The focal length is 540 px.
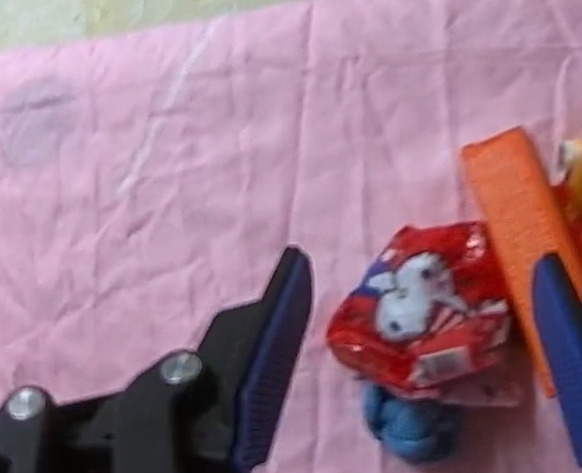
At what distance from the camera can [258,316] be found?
101 mm

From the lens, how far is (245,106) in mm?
234

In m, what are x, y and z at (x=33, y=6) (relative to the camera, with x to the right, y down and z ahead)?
(-0.767, -0.589, 1.325)

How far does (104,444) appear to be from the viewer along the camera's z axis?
8.0cm

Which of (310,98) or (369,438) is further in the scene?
(310,98)

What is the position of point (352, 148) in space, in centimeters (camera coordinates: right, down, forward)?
(2.5, -3.6, 22.1)

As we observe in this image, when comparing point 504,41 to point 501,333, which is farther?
point 504,41

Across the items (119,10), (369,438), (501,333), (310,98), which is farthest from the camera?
(119,10)

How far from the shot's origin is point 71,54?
0.859ft

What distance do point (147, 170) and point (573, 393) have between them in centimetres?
19.5

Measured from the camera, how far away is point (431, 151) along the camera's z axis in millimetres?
215

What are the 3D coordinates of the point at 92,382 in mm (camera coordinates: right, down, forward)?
(-83, 61, 209)

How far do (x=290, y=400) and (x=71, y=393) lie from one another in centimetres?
9.2

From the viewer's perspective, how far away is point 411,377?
0.16 m

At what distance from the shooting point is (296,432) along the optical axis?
192 mm

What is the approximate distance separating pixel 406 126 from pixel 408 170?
0.02 meters

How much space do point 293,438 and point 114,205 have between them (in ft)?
0.39

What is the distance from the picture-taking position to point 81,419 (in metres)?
0.09

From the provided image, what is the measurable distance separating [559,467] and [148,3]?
1349 mm

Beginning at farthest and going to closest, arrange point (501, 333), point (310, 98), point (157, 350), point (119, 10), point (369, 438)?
point (119, 10), point (310, 98), point (157, 350), point (369, 438), point (501, 333)

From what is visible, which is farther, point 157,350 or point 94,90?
point 94,90

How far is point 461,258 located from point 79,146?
6.95 inches

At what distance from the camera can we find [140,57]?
251 millimetres
